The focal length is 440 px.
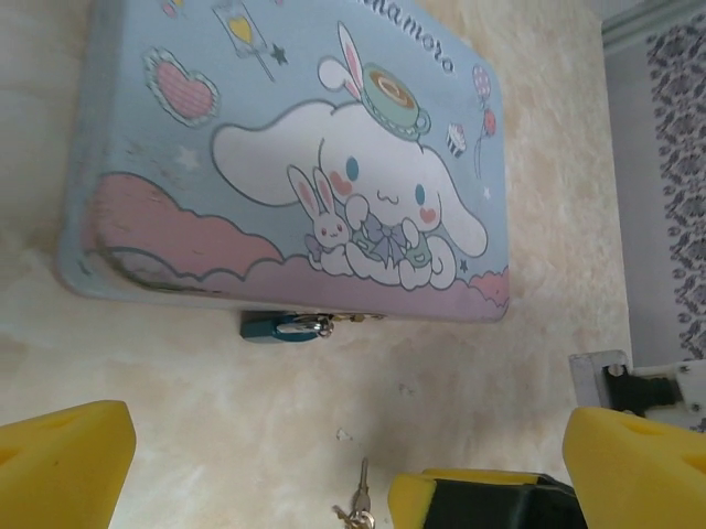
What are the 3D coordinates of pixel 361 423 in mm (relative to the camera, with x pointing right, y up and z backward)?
(8, -83, -231)

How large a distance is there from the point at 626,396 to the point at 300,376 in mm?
140

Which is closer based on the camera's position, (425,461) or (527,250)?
(425,461)

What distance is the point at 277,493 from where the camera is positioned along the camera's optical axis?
193 millimetres

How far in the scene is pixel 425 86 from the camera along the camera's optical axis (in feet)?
0.574

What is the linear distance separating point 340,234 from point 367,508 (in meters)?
0.164

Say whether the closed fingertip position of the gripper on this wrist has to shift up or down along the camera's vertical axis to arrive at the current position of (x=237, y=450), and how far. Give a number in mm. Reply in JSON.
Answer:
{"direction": "down", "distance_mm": 43}

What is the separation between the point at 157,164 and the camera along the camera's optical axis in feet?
0.328

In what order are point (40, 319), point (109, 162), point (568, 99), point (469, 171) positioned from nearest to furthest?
point (109, 162) → point (40, 319) → point (469, 171) → point (568, 99)

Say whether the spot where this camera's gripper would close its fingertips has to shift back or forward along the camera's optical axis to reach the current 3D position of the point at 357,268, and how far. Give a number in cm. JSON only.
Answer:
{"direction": "forward", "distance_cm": 4.6}

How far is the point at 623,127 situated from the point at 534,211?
1.271ft

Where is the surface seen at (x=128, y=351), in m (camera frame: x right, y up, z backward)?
(-0.080, -0.031, -0.160)

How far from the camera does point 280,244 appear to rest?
12.1 centimetres

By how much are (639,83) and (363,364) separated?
682mm

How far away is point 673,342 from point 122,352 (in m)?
0.671

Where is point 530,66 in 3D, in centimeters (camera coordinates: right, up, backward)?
(18.7, 20.5, -43.7)

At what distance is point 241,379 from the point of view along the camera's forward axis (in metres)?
0.188

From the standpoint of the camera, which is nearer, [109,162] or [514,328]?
[109,162]

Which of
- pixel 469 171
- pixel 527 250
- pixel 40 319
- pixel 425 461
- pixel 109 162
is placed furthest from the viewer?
pixel 527 250

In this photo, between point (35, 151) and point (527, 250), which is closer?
point (35, 151)

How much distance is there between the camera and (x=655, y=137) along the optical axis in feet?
2.041

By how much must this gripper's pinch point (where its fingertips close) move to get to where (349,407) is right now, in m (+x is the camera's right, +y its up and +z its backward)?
(0.001, -0.038, -0.133)

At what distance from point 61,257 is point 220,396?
82 mm

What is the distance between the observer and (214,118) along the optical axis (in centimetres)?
11.1

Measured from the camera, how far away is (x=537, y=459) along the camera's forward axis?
1.161 ft

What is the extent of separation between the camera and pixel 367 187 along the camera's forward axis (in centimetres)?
14.7

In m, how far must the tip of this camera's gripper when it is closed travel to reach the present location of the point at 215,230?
0.056
